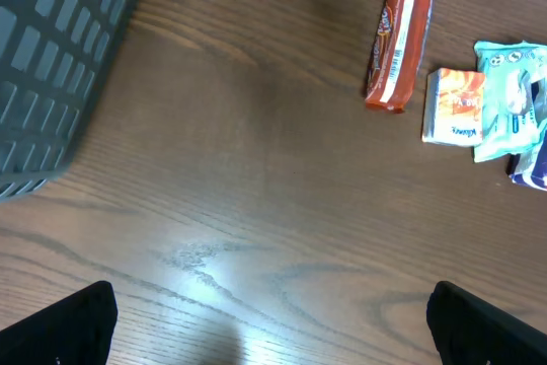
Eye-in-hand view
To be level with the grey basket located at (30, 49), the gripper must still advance 14.7 centimeters.
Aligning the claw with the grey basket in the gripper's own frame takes 14.9 centimeters left and 5.8 centimeters up.
